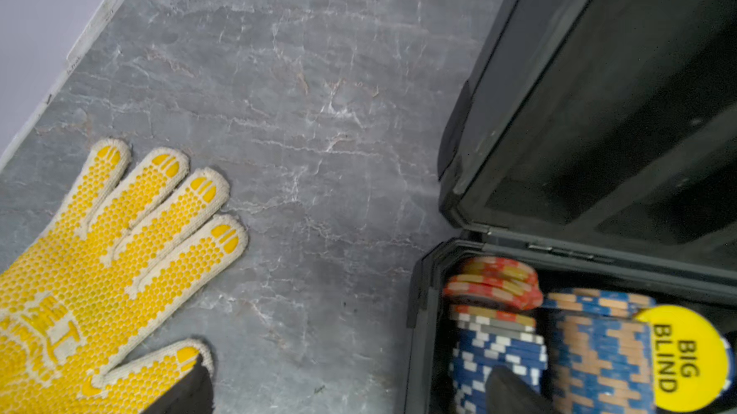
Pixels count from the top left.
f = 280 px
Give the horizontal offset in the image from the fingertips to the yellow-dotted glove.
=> Left by 18.1 cm
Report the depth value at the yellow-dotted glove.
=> Around 16.6 cm
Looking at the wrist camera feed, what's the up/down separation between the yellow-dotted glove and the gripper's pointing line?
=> Down by 7.1 cm
